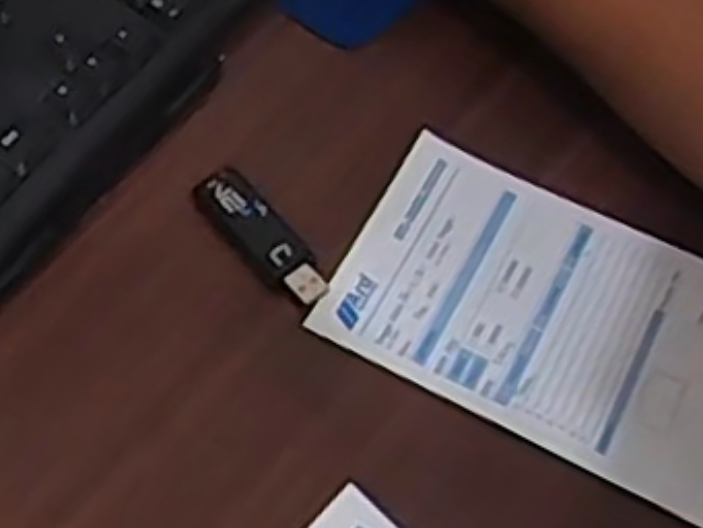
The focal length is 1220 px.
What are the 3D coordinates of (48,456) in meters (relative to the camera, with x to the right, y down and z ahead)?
(-0.109, 0.069, 0.438)

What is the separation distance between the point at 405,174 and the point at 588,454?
0.135 meters

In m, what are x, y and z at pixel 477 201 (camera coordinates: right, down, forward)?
(0.052, -0.026, 0.505)

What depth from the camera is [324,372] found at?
0.462m

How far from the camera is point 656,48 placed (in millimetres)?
484

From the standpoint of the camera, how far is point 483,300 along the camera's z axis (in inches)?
18.91

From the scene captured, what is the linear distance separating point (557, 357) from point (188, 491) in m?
0.146

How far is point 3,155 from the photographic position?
0.481 metres

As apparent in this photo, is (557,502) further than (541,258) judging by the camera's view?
No

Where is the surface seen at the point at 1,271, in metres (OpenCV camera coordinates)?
(-0.135, 0.003, 0.466)

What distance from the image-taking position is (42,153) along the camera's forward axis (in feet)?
1.594

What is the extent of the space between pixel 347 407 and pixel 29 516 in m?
0.119

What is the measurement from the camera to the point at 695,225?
508mm

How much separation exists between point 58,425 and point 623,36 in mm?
268

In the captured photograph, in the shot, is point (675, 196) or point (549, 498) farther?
point (675, 196)

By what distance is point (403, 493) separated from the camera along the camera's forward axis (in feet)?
1.460

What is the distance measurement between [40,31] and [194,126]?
7.9 cm

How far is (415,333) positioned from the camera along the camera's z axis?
47.2 cm

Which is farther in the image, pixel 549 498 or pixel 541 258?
pixel 541 258

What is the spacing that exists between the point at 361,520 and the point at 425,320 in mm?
83

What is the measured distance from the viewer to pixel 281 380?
1.511ft
